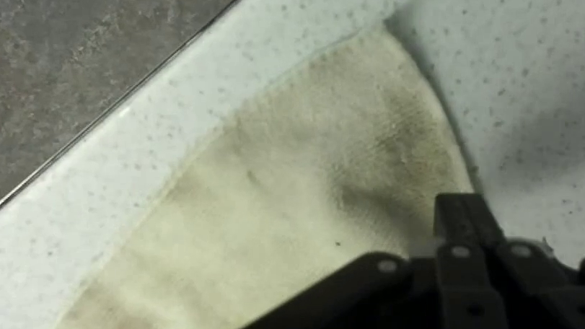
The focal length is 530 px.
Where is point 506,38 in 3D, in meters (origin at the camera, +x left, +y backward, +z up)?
(-0.071, -0.169, 0.042)

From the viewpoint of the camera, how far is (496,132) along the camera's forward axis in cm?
18.2

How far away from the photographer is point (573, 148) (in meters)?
0.181

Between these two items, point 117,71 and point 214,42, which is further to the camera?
point 117,71

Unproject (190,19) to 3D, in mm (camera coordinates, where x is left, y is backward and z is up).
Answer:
(200, -1085, 289)

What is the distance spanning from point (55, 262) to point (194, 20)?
919 mm

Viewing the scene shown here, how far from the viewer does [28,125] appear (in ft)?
4.049

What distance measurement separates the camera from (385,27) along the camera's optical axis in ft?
0.570

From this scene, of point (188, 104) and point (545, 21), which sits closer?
point (545, 21)

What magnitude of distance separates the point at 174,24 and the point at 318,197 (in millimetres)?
969

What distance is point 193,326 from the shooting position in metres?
0.232

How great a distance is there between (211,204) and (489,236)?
111 mm

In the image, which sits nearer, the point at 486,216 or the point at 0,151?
the point at 486,216

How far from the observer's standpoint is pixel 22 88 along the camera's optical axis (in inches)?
47.26

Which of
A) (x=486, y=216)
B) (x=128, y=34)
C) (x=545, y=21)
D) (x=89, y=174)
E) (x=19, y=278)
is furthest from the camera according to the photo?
(x=128, y=34)

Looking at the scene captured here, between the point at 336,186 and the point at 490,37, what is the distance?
7.7 centimetres

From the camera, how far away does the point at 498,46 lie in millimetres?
170

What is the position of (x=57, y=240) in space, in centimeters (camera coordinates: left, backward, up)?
(9.3, -22.7, -3.1)

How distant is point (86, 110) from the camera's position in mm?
1199

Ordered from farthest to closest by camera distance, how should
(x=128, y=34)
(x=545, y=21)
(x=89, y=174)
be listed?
1. (x=128, y=34)
2. (x=89, y=174)
3. (x=545, y=21)

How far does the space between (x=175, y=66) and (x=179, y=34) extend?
0.955 metres

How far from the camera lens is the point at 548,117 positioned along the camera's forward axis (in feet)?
0.583

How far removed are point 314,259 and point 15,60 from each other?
1.150 metres
